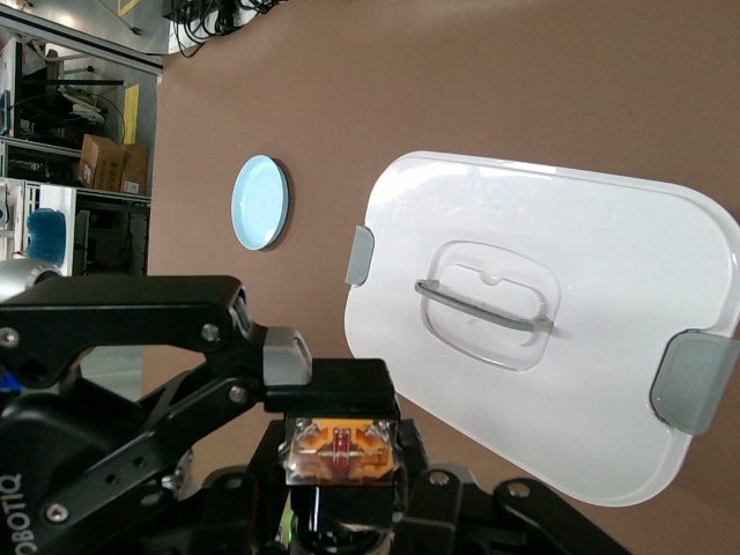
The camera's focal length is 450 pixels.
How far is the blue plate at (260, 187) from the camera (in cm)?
88.1
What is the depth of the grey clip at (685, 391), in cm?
28.9
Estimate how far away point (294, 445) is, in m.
0.124
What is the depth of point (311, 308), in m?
0.792
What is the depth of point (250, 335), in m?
0.144
